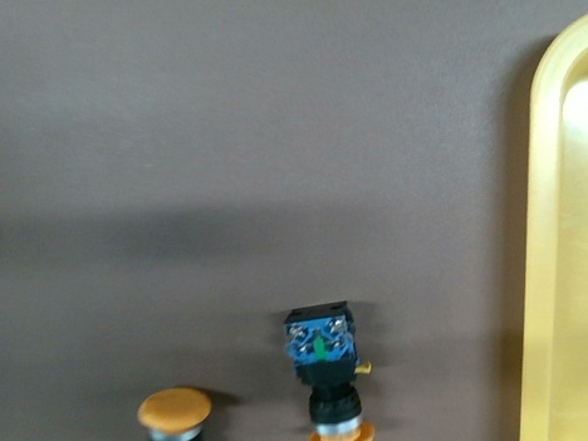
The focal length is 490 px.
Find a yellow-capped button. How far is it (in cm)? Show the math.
Location: (177, 410)
Edges: (139, 418), (211, 403)
Apparent size = √((211 - 139)² + (418 - 403)²) = 74 px
True size ≈ 4.0 cm
Depth = focal length · true size / apparent size = 490 · 4.0 / 74 = 26.5 cm
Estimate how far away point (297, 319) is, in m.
0.26
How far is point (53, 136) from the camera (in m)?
0.27
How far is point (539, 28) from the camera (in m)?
0.24
